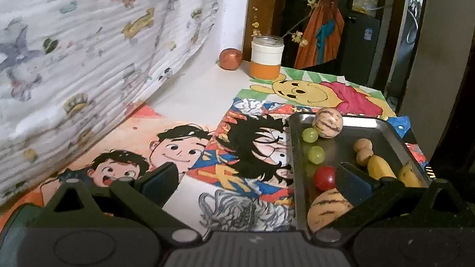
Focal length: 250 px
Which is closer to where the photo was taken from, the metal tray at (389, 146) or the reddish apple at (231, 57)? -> the metal tray
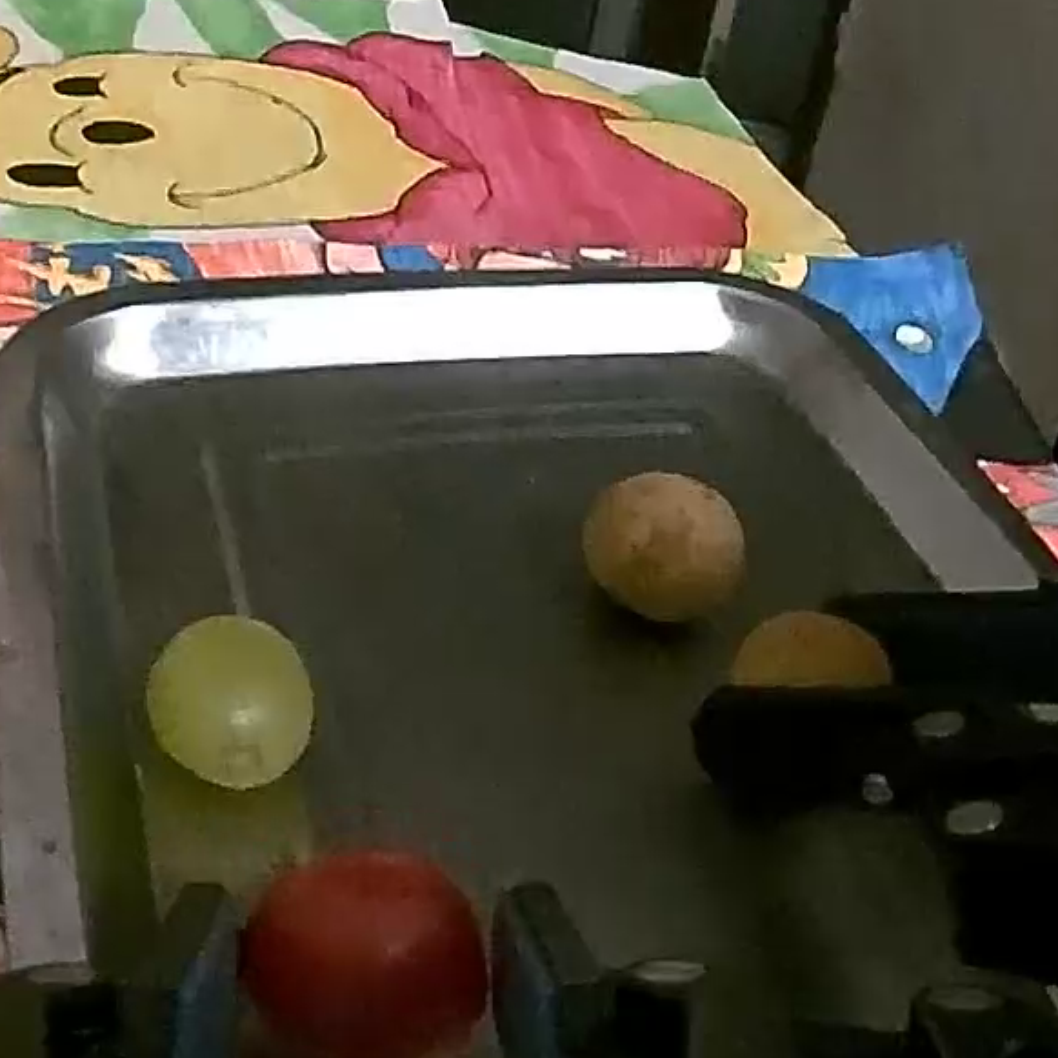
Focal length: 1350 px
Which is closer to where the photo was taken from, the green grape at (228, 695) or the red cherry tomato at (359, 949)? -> the red cherry tomato
